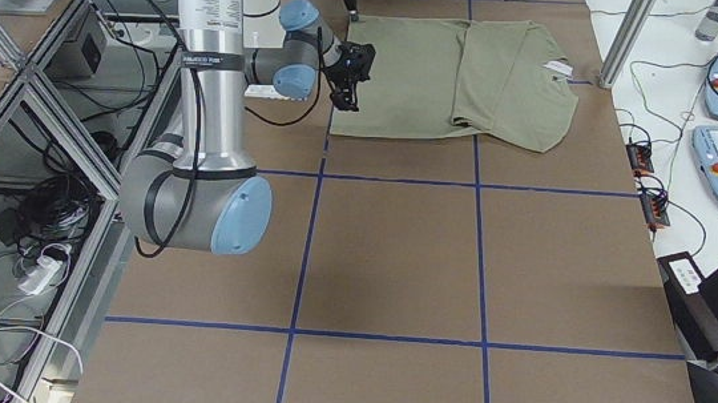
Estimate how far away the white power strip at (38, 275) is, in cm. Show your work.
True size ≈ 16.0 cm
Endpoints: (23, 290), (53, 260)
Size in the image = √((53 - 23)² + (290 - 260)²) = 42 px
Focal length ≈ 490 px
Distance = focal length · true size / size in the image = 490 · 16.0 / 42 = 186.7 cm
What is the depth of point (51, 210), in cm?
197.0
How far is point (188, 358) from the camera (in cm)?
98.6
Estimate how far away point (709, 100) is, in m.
1.524
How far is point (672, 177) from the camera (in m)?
1.369
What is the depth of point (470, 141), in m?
1.316
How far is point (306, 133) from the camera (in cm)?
133.8
